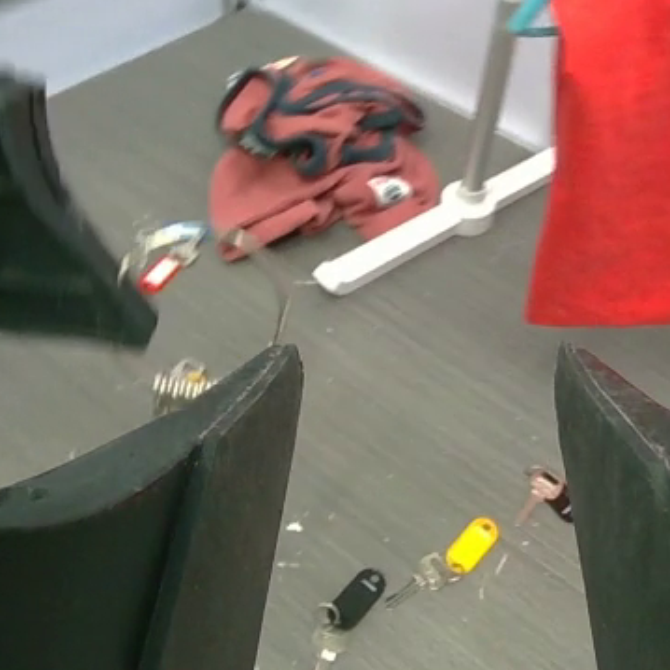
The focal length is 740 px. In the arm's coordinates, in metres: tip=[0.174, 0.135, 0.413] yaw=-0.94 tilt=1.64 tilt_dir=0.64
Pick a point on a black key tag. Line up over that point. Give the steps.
Black key tag: at (357, 600)
Going straight down, the gripper lands: below the image
Offset right in the image ~ -0.012 m
Offset up in the image ~ 0.097 m
Image right, in the arm's axes = (cos(yaw), sin(yaw)) = (cos(-0.94), sin(-0.94)) = (0.590, -0.808)
Image up, in the arm's axes = (-sin(yaw), cos(yaw)) = (0.808, 0.590)
Move = offset right * image right + offset up * image up = -0.012 * (0.590, -0.808) + 0.097 * (0.808, 0.590) = (0.071, 0.067) m
Target = tip + move = (0.174, 0.135) + (0.071, 0.067) = (0.245, 0.202) m
Length of the move = sqrt(0.071**2 + 0.067**2) = 0.098 m
Lined up before the move (within 0.02 m)? 0.098 >= 0.02, so no
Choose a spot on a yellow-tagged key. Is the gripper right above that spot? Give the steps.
Yellow-tagged key: at (476, 540)
Going straight down, the gripper lands: below the image
Offset right in the image ~ 0.073 m
Offset up in the image ~ 0.144 m
Image right, in the arm's axes = (cos(yaw), sin(yaw)) = (cos(-0.94), sin(-0.94)) = (0.590, -0.808)
Image up, in the arm's axes = (-sin(yaw), cos(yaw)) = (0.808, 0.590)
Move = offset right * image right + offset up * image up = 0.073 * (0.590, -0.808) + 0.144 * (0.808, 0.590) = (0.159, 0.026) m
Target = tip + move = (0.174, 0.135) + (0.159, 0.026) = (0.333, 0.161) m
Length of the move = sqrt(0.159**2 + 0.026**2) = 0.161 m
Lined up (within 0.02 m)? 0.161 >= 0.02, so no
